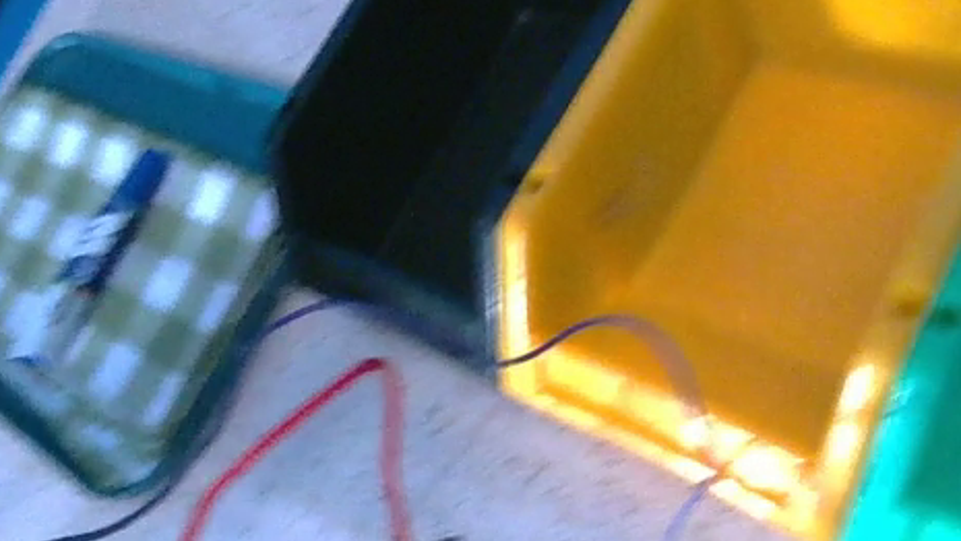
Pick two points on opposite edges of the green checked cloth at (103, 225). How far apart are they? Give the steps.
Actual size ≈ 16.0 cm
Endpoints: (7, 390), (156, 135)
Apparent size = √((156 - 7)² + (390 - 135)²) = 295 px
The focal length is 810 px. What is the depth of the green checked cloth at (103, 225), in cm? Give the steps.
Depth = focal length × actual size / apparent size = 810 × 16.0 / 295 = 43.9 cm
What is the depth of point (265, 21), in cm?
46.8
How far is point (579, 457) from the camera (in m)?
0.30
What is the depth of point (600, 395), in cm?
26.4
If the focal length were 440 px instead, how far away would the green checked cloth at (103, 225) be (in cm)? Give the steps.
Depth = focal length × actual size / apparent size = 440 × 16.0 / 295 = 23.9 cm
